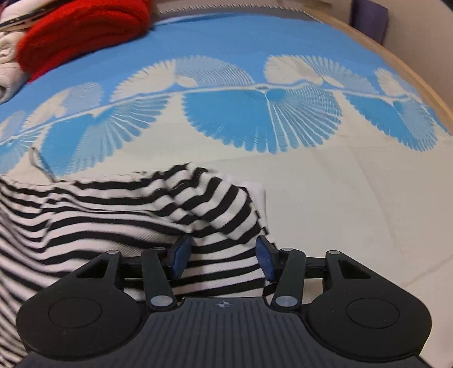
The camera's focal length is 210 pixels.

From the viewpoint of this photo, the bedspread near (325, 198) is 21.0 cm away.
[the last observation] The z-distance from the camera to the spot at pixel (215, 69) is 37.0 cm.
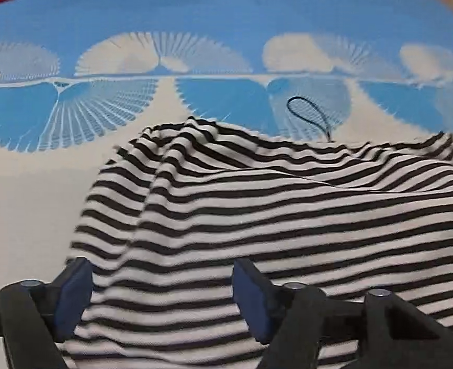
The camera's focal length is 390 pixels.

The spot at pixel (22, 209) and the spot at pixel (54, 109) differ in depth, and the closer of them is the spot at pixel (22, 209).
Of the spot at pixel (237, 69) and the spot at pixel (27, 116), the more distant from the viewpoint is the spot at pixel (237, 69).
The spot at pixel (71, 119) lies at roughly 48.1 cm from the camera.
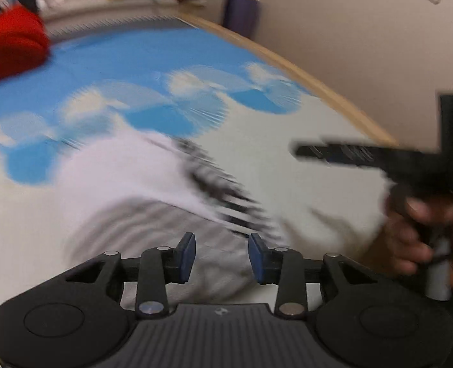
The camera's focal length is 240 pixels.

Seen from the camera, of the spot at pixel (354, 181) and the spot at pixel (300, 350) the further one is the spot at pixel (354, 181).
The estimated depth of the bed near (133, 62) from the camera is 68.5 cm.
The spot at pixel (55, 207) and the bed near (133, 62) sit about 58.2 cm from each other.
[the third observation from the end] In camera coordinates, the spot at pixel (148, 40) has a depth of 53.2 cm.
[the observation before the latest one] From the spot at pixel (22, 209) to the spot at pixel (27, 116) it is 16.8 cm.
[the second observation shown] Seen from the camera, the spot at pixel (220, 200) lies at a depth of 33.7 cm.
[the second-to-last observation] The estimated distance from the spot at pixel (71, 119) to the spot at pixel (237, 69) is 27.2 cm.
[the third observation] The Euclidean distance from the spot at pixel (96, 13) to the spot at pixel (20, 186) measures 117.8 cm.
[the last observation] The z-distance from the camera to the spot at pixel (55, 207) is 31.2 cm.
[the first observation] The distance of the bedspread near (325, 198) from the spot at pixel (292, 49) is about 44.7 cm.
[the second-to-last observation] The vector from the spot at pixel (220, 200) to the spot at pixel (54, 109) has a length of 29.9 cm.
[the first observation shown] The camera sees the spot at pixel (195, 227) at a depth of 15.5 cm.
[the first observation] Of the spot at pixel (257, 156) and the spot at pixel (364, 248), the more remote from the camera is the spot at pixel (257, 156).
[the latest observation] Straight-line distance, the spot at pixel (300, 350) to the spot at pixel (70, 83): 77.0 cm.
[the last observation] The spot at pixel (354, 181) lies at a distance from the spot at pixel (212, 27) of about 104.3 cm.
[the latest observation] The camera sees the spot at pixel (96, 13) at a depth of 92.0 cm.
